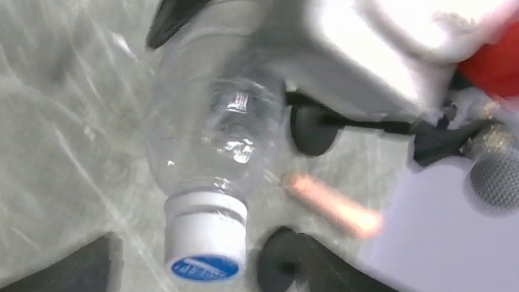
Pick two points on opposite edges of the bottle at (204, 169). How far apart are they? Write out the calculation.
True size ≈ 10.0 cm
Edges: (180, 277), (235, 35)
Size in pixels = sqrt((235 - 180)^2 + (277 - 35)^2) = 248 px
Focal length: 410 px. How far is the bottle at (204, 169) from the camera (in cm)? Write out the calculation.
Depth = focal length * true size / size in pixels = 410 * 10.0 / 248 = 16.5 cm
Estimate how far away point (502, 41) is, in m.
0.092
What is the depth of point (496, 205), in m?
0.310
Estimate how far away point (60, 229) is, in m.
0.376
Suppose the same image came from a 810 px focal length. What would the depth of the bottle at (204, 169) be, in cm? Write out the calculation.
Depth = focal length * true size / size in pixels = 810 * 10.0 / 248 = 32.7 cm
